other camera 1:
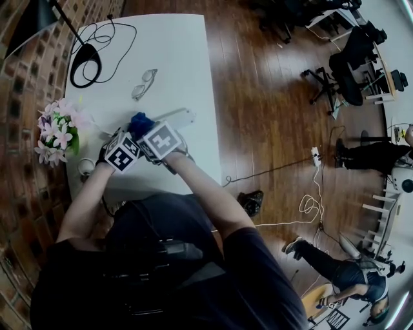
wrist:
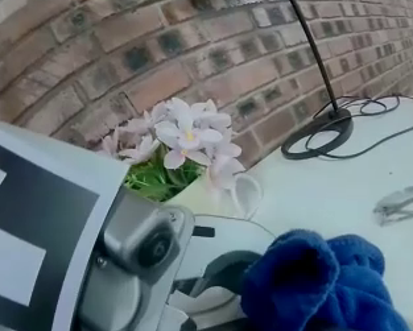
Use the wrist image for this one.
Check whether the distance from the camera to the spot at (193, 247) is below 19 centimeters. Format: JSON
{"answer": true}

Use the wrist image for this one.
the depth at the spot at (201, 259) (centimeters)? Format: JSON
{"answer_cm": 9.7}

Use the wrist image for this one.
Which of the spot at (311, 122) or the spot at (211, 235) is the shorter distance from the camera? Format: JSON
{"answer": "spot at (211, 235)"}

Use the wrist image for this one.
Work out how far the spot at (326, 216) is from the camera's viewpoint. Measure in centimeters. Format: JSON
{"answer_cm": 18.0}

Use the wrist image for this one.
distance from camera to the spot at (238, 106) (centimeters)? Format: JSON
{"answer_cm": 42.1}

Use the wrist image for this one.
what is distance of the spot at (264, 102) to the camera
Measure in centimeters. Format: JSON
{"answer_cm": 44.1}

